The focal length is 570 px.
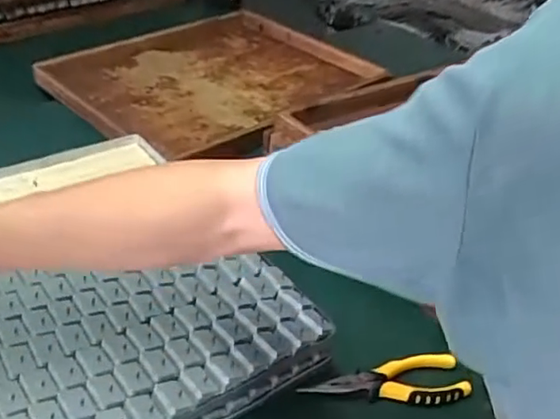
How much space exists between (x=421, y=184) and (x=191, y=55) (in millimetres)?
886

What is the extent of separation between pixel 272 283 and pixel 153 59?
0.65 meters

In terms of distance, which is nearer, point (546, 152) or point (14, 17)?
point (546, 152)

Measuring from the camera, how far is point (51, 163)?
68.5cm

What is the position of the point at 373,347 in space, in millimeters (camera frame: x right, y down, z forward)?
(113, 170, 712)

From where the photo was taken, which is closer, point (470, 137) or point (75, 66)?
point (470, 137)

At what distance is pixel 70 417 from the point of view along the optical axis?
16.43 inches

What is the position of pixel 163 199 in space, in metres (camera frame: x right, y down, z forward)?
(-0.082, -0.007, 0.394)

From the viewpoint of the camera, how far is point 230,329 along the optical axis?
51.1cm

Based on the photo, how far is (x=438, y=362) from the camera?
0.57 meters

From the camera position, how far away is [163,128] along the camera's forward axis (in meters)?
0.88

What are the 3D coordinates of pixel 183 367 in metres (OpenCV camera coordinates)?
(-0.081, 0.133, 0.468)

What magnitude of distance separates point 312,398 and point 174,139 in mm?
458

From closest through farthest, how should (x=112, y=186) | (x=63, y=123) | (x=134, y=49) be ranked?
(x=112, y=186), (x=63, y=123), (x=134, y=49)

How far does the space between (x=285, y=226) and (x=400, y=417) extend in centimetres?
27.2

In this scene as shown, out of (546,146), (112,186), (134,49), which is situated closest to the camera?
(546,146)

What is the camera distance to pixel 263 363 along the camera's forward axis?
0.48 m

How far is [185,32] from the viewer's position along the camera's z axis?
1.10m

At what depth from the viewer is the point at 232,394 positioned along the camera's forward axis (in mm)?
478

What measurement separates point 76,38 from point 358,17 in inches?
64.90

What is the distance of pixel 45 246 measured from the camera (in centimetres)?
38.8

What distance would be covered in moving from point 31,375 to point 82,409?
0.05m

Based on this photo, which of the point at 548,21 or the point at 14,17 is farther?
the point at 14,17
